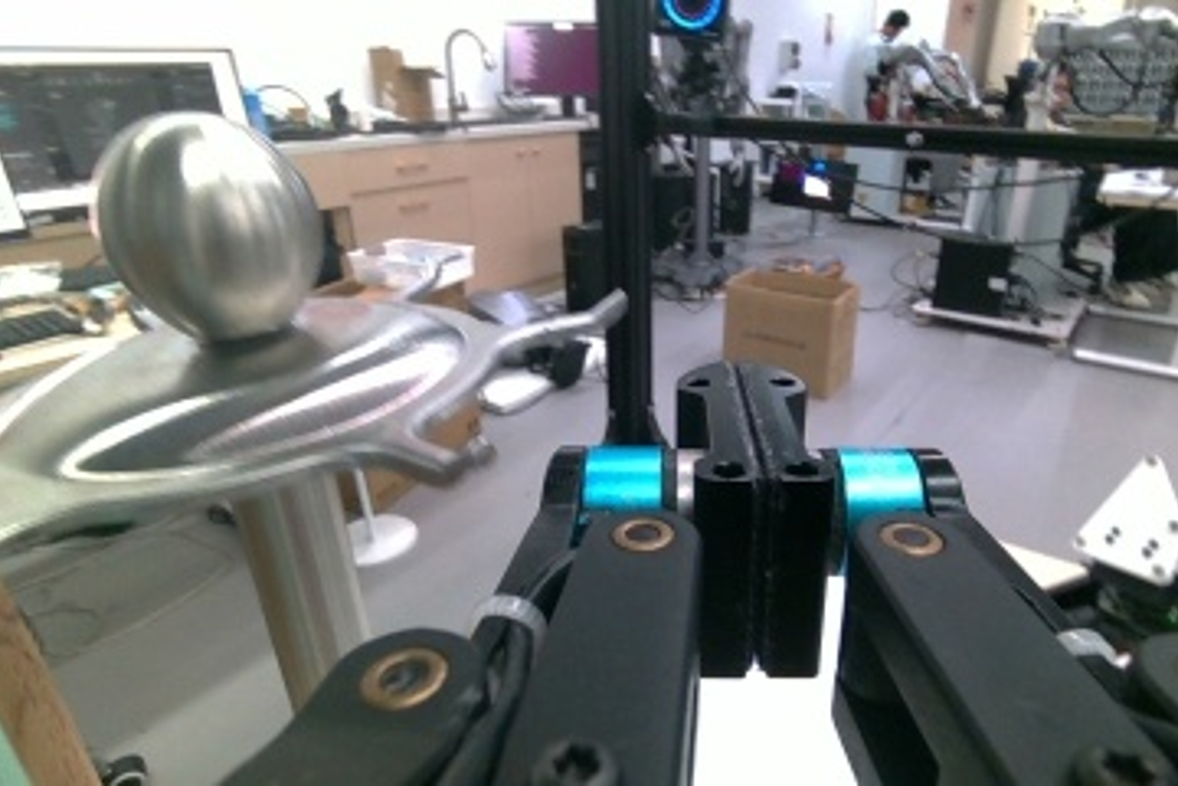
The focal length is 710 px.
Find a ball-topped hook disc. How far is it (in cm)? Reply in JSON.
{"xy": [201, 217], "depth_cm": 10.9}
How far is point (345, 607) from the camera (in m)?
0.14
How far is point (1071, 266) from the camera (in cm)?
355.1
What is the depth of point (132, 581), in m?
1.64
